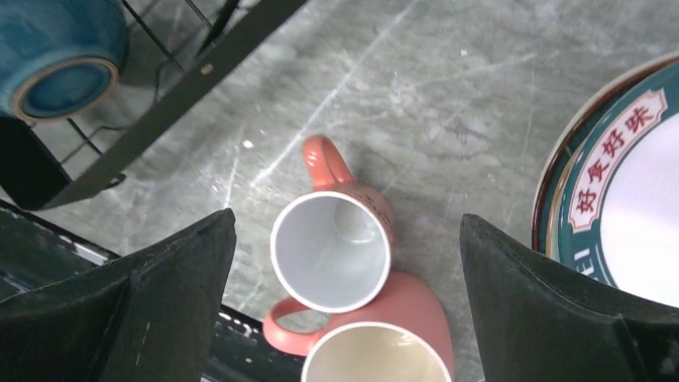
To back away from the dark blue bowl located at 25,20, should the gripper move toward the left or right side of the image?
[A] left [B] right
B
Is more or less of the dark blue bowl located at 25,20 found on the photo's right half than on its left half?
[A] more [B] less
B
